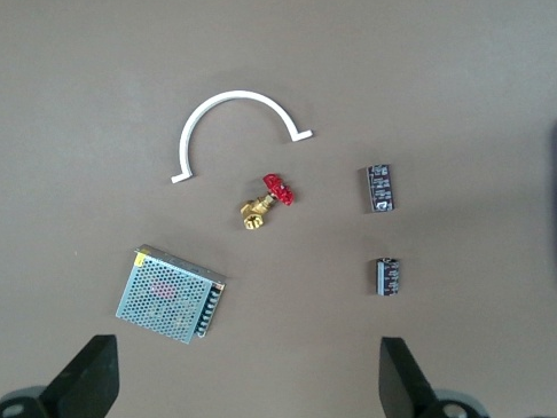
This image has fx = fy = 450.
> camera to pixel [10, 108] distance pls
61.4 cm
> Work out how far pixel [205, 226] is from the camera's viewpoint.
63.5 cm
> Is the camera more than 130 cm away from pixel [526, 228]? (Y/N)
N
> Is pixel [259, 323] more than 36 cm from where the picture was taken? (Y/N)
Y
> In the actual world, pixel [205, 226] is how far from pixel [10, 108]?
32.0 cm
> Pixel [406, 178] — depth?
61.9 cm
